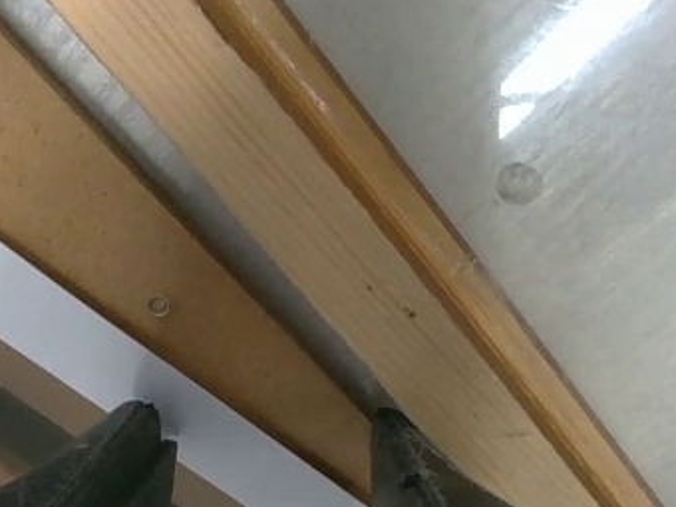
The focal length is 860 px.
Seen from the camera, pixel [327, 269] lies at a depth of 14 centimeters.
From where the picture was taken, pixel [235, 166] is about 13 centimeters away.
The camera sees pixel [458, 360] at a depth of 14 centimeters.
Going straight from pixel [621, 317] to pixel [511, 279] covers 2 centimeters.
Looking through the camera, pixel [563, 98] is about 13 centimeters away.
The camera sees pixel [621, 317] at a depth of 14 centimeters.
